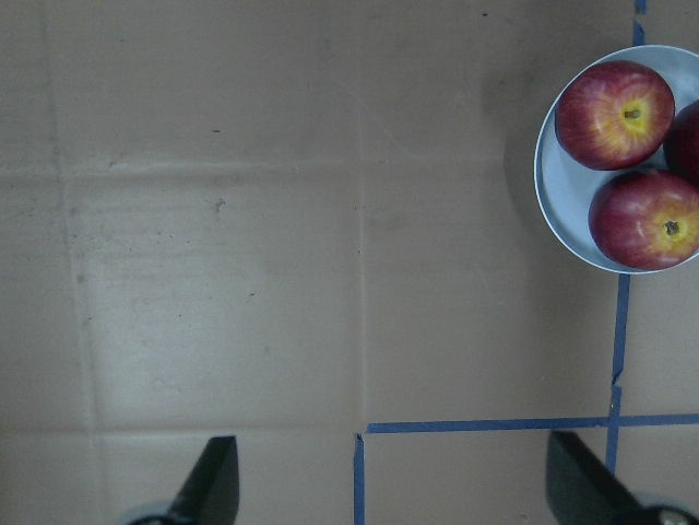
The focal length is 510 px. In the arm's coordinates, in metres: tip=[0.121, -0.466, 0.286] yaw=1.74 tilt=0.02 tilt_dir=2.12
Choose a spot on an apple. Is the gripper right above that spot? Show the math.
Apple: pixel (615, 112)
Going straight down, the gripper lands at: (363, 298)
Error right in the picture ~ 0.177 m
Error up in the picture ~ 0.140 m
Picture right, in the arm's axes = (cos(yaw), sin(yaw)) = (cos(1.74), sin(1.74)) = (-0.168, 0.986)
Picture up, in the arm's axes = (-sin(yaw), cos(yaw)) = (-0.986, -0.168)
Move = error right * picture right + error up * picture up = 0.177 * (-0.168, 0.986) + 0.140 * (-0.986, -0.168) = (-0.168, 0.151) m
New position = tip + move = (0.121, -0.466) + (-0.168, 0.151) = (-0.047, -0.315) m
Distance to move = sqrt((-0.168)**2 + 0.151**2) = 0.226 m
Lined up (within 0.02 m)? 0.226 >= 0.02, so no
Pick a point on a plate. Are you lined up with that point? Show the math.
Plate: pixel (566, 186)
Going straight down, the gripper lands at: (363, 298)
Error right in the picture ~ 0.171 m
Error up in the picture ~ 0.093 m
Picture right, in the arm's axes = (cos(yaw), sin(yaw)) = (cos(1.74), sin(1.74)) = (-0.168, 0.986)
Picture up, in the arm's axes = (-sin(yaw), cos(yaw)) = (-0.986, -0.168)
Move = error right * picture right + error up * picture up = 0.171 * (-0.168, 0.986) + 0.093 * (-0.986, -0.168) = (-0.120, 0.153) m
New position = tip + move = (0.121, -0.466) + (-0.120, 0.153) = (0.001, -0.313) m
Distance to move = sqrt((-0.120)**2 + 0.153**2) = 0.194 m
Lined up (within 0.02 m)? 0.194 >= 0.02, so no
